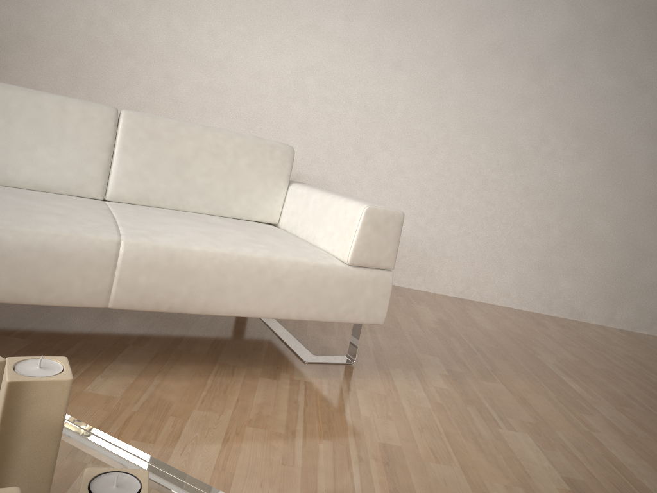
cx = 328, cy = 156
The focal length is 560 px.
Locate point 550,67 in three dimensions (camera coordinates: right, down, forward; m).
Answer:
(1.46, -0.58, 3.69)

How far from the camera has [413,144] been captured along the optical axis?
3.66 m

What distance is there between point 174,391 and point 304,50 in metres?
2.52

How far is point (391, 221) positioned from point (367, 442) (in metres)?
0.67

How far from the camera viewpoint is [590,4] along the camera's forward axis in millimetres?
3700

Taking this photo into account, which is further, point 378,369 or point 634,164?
point 634,164

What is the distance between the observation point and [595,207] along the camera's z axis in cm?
369

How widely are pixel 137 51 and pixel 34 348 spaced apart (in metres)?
2.39

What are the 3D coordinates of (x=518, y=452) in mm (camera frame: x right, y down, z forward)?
(528, 820, 1558)

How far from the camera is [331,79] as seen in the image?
12.0 ft

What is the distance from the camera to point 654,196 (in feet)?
12.1

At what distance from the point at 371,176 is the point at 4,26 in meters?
2.55

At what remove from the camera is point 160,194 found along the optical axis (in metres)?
2.12

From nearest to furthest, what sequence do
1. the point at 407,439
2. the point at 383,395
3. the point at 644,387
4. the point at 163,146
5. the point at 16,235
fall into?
the point at 16,235 → the point at 407,439 → the point at 383,395 → the point at 163,146 → the point at 644,387

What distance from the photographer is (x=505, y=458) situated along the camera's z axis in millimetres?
1503

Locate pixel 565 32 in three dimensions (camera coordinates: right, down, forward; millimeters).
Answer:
(1560, -816, 3696)

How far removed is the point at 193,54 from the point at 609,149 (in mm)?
2787

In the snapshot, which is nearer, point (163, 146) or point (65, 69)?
point (163, 146)

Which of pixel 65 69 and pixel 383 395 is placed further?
pixel 65 69

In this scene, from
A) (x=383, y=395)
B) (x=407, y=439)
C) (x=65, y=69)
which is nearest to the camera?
(x=407, y=439)

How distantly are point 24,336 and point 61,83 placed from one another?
2314 millimetres

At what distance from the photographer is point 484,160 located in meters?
3.67

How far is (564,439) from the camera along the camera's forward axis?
1.71 meters
